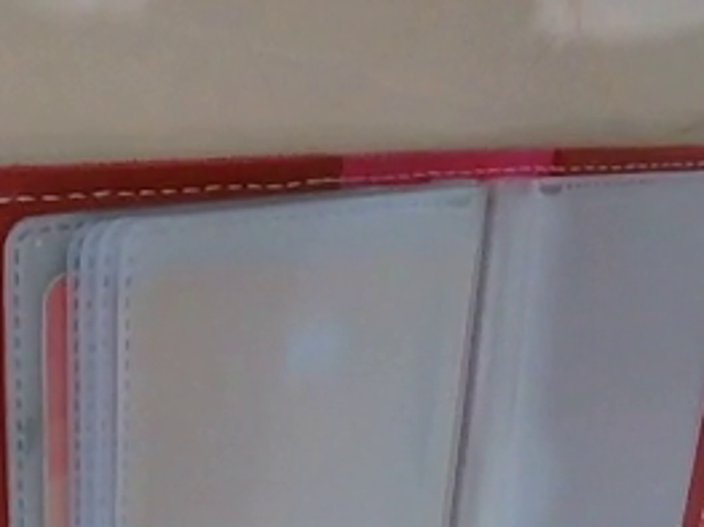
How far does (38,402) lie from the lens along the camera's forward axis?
10.1cm

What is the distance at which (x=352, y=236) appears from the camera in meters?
0.124

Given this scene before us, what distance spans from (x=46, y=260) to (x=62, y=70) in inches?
0.77

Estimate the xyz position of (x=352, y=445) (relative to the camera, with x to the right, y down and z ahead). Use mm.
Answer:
(0, 22, 129)

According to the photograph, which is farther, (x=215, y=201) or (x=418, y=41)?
(x=418, y=41)

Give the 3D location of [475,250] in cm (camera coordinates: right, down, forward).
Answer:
(1.5, -0.1, 14.1)

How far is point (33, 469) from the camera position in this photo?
0.102 meters

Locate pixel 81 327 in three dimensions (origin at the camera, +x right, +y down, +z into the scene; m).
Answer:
(-0.027, 0.006, 0.102)

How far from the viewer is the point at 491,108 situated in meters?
0.154

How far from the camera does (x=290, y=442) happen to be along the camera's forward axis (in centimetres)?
12.2

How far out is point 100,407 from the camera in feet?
0.341

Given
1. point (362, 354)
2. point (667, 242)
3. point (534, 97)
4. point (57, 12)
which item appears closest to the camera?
point (57, 12)

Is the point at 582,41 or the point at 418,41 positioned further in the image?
the point at 582,41

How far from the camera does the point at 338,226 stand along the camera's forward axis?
12.2 centimetres

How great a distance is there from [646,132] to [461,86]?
1.83 inches

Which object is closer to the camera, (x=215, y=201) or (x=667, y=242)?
(x=215, y=201)

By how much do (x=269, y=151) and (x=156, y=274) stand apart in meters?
0.028

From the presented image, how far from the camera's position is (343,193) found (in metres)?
0.128

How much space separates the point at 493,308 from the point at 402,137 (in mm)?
29

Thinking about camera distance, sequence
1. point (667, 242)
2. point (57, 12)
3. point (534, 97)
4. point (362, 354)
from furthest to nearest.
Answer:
point (667, 242)
point (534, 97)
point (362, 354)
point (57, 12)

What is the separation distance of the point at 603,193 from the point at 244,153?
68 mm

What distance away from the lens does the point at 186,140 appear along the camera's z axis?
118 millimetres
